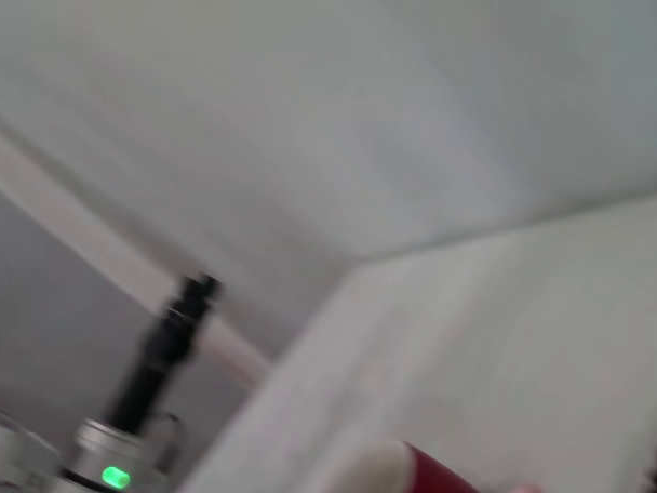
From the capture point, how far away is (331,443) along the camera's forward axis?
62.3 cm

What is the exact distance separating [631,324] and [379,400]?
256mm

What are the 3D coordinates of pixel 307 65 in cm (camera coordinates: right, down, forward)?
(-2.2, -18.8, 68.2)

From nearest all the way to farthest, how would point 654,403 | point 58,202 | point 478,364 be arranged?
point 654,403
point 478,364
point 58,202

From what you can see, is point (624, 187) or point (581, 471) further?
point (624, 187)

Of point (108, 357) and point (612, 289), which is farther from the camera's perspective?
point (108, 357)

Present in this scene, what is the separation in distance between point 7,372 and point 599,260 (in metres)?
1.57

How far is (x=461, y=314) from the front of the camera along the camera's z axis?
60.4 centimetres

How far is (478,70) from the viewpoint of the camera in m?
0.54

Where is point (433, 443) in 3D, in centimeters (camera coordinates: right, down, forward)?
(7.9, 14.8, 49.3)

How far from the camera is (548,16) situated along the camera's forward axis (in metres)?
0.46

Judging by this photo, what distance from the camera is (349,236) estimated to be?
3.026 ft

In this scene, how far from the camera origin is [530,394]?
448mm

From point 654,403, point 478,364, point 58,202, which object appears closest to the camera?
point 654,403

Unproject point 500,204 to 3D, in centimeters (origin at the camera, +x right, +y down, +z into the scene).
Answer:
(17.6, -4.2, 66.5)

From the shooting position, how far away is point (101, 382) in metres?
1.70

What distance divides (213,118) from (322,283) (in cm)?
35.7

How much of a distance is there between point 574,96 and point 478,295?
0.20 metres

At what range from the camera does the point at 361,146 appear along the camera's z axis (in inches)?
28.87

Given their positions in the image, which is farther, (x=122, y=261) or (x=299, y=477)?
(x=122, y=261)

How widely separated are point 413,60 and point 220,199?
59.0 centimetres

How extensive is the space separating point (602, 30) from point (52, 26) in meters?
0.82

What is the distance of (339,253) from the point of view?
985 mm
